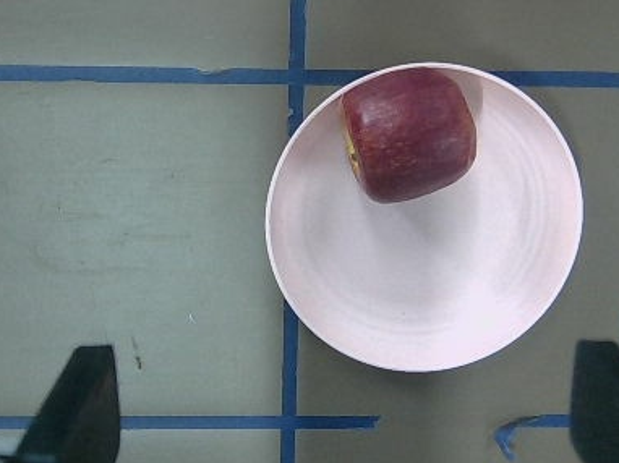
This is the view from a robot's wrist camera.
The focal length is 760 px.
[request] Whether the bowl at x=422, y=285 is to the gripper's right. Answer yes or no.
[reply] yes
[request] Is the robot's tool lined up with the apple, allowing 20mm of error? Answer yes or no.
[reply] no
[request] distance from camera to the bowl? In mm, please.
[reply] 501mm
[request] How far does the arm still need to advance before the fingertips are even with the apple? In mm, please.
[reply] 252mm
